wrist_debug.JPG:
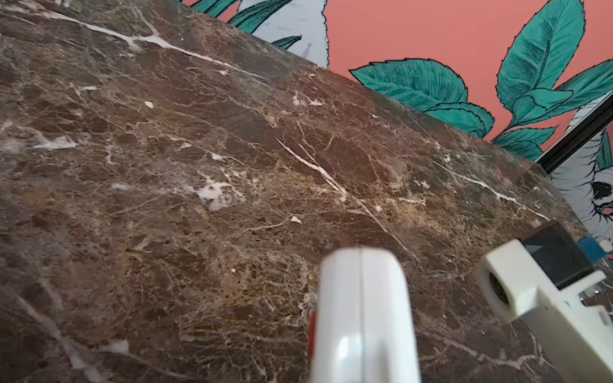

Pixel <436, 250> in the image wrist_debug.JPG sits 0.362 m from the camera.
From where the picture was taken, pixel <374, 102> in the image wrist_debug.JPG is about 0.513 m away.
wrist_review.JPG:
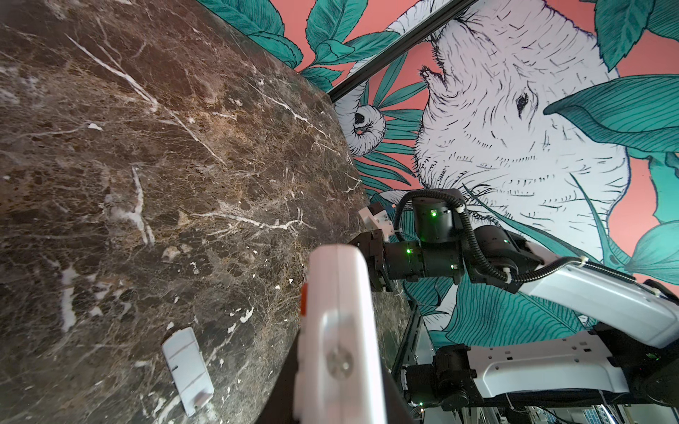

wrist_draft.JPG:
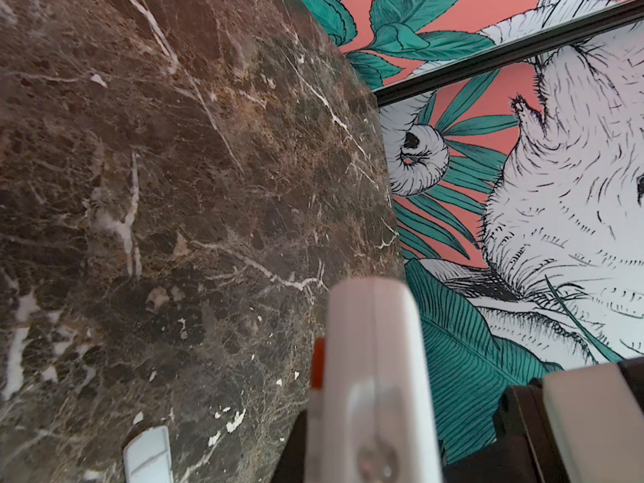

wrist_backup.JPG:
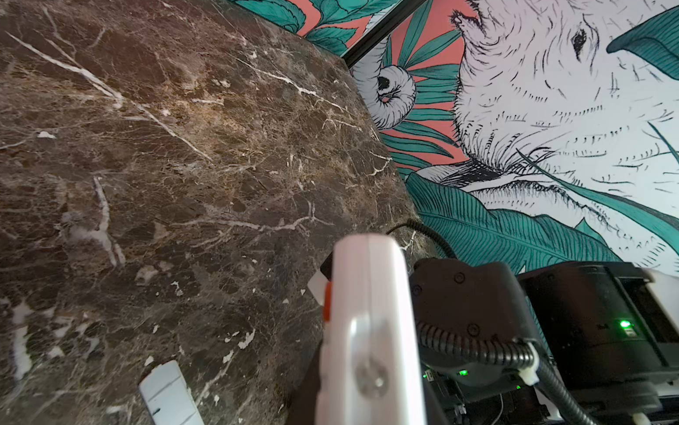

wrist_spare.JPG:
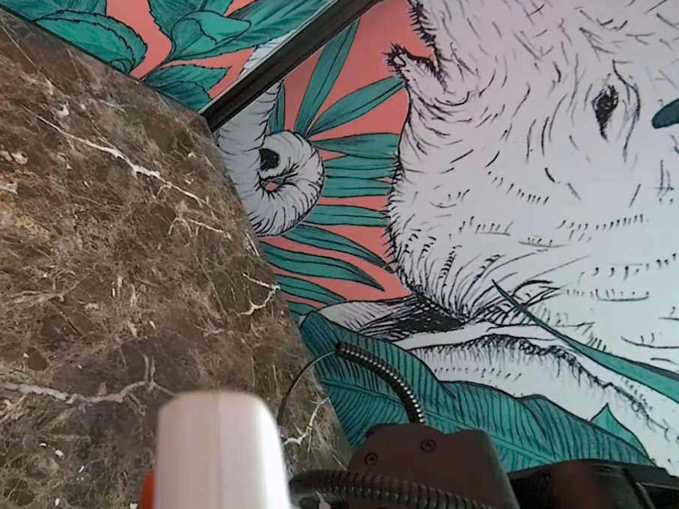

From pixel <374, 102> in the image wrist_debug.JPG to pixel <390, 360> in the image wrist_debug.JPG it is 0.480 m.
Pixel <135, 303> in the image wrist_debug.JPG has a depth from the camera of 0.206 m.
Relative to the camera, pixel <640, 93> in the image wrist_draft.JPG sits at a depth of 0.669 m.
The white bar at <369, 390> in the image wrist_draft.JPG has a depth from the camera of 0.065 m.
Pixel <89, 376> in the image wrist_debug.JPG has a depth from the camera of 0.177 m.
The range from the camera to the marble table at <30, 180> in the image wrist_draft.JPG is 0.186 m.
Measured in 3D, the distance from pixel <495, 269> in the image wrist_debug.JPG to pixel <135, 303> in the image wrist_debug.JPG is 0.184 m.
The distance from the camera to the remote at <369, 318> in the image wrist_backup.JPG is 0.067 m.
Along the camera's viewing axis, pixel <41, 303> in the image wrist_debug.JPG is 0.188 m out.
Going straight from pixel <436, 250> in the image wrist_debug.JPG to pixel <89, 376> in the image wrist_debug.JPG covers 0.293 m.
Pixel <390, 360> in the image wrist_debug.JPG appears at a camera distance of 0.062 m.
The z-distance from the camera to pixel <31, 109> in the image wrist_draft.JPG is 0.190 m.
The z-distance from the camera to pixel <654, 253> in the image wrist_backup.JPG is 0.566 m.
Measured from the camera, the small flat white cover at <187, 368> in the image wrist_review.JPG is 0.203 m away.
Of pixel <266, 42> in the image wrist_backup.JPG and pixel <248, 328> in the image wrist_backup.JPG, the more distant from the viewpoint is pixel <266, 42> in the image wrist_backup.JPG.
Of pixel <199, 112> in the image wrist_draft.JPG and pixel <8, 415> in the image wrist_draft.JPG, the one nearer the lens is pixel <8, 415> in the image wrist_draft.JPG.
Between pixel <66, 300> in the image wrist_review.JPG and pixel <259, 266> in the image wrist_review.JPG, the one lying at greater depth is pixel <259, 266> in the image wrist_review.JPG.
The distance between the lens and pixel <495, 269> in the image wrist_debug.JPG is 0.170 m.
